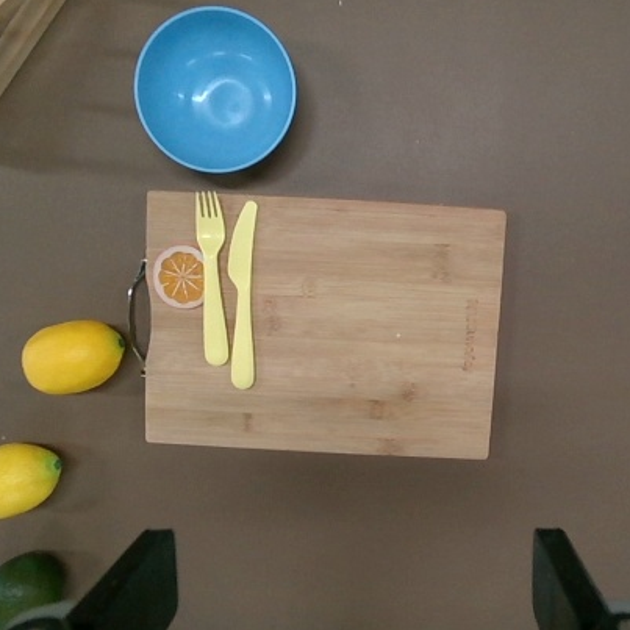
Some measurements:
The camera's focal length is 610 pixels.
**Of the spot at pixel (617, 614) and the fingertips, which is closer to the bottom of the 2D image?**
The spot at pixel (617, 614) is nearer the bottom of the 2D image than the fingertips.

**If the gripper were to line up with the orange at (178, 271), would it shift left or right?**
Left.

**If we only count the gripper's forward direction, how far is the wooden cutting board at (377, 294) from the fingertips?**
About 40.6 cm.

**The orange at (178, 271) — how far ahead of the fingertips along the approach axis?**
39.9 cm from the fingertips.

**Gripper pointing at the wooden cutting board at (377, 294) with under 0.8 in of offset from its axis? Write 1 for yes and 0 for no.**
0

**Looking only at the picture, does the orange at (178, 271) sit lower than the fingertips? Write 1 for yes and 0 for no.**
0.

